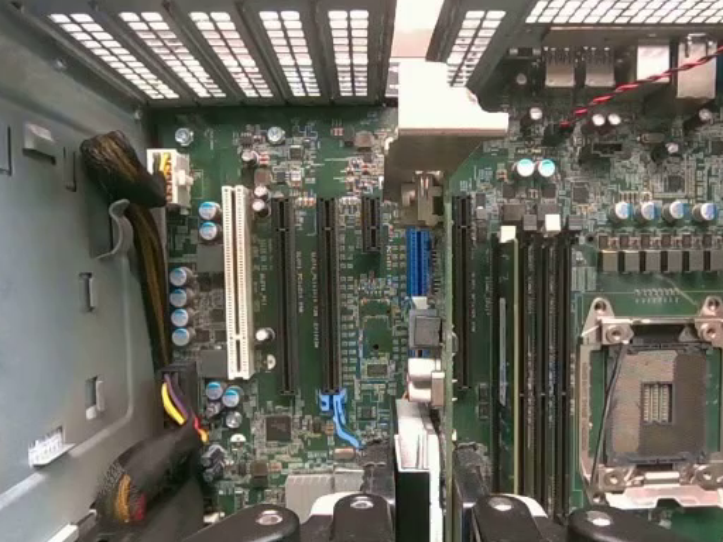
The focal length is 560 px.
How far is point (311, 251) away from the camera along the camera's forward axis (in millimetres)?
261

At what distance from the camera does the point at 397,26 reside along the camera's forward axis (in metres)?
0.18

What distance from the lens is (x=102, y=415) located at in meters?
0.21

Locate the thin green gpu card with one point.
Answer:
(418, 422)

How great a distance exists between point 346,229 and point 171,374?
10.1cm

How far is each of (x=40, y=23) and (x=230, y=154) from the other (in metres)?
0.10

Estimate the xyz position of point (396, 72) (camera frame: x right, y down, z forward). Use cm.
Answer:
(1.4, -7.9, 22.6)

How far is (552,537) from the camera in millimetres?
98

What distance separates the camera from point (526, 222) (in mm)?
242

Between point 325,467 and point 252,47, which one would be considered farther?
point 325,467

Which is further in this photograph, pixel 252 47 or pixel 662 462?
pixel 662 462

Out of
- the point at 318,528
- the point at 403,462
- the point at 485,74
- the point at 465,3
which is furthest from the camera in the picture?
the point at 485,74

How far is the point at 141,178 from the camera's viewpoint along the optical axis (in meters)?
0.20

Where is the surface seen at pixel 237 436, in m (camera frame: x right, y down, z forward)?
(-0.058, 0.079, 0.262)

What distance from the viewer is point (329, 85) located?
0.765 ft

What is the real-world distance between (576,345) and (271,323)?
0.477 feet

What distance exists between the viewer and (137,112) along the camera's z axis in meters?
0.25

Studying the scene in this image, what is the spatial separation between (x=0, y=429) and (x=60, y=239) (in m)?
0.06
